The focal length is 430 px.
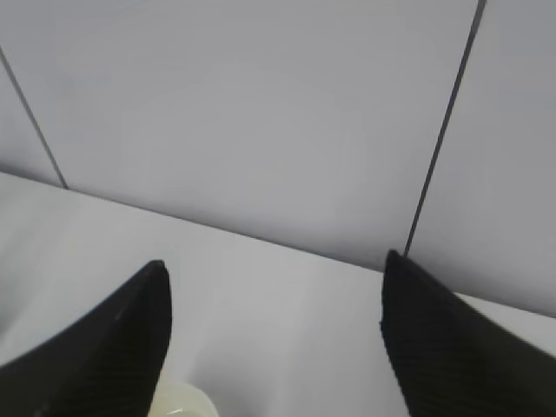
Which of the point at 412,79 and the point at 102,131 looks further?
the point at 102,131

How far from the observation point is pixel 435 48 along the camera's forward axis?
0.883 feet

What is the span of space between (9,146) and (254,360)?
391 millimetres

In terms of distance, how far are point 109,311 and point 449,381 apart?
70 millimetres

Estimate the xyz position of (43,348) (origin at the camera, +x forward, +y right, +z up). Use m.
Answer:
(0.075, -0.041, -0.027)

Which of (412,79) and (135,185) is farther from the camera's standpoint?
(135,185)

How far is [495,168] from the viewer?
318mm

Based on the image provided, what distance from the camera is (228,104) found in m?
0.357

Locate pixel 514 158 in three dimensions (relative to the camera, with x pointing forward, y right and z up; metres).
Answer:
(0.306, 0.167, 0.024)

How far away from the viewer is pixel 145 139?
0.425 metres

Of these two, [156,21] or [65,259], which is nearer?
[156,21]

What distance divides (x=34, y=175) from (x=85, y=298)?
0.705 feet

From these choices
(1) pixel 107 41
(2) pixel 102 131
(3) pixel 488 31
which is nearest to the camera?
(3) pixel 488 31

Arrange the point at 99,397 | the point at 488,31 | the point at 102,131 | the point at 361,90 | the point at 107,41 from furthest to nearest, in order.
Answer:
the point at 102,131 > the point at 107,41 > the point at 361,90 > the point at 488,31 > the point at 99,397

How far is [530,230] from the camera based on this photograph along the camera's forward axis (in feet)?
1.142

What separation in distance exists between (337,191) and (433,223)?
88 millimetres

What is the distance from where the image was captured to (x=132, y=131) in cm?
42.3

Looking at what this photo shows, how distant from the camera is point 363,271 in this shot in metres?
0.428

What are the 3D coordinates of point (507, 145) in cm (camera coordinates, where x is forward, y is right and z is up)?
(30.1, 15.9, 3.3)

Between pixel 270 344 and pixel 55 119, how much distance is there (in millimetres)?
318

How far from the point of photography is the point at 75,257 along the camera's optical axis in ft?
1.474

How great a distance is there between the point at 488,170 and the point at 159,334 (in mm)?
287

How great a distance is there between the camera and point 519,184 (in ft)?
1.051
